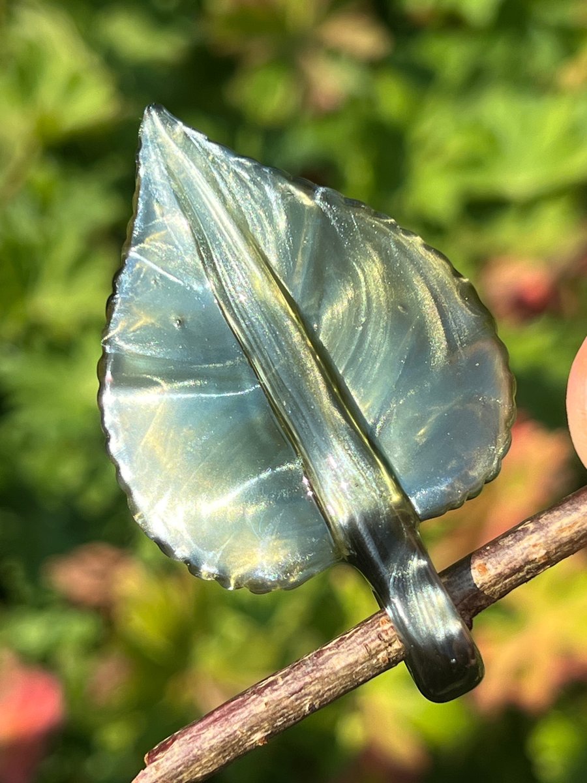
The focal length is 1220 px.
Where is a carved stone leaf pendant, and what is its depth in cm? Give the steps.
Pixel: (297, 388)
Edges: (147, 111), (471, 684)
Apparent size = sqrt((471 - 147)^2 + (684 - 111)^2) = 658 px
Physical size: about 5.4 cm
Distance from the camera = focal length * physical size / apparent size = 1220 * 5.4 / 658 = 10.0 cm
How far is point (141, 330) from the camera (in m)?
0.100
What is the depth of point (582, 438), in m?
0.109
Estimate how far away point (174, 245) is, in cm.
10.1
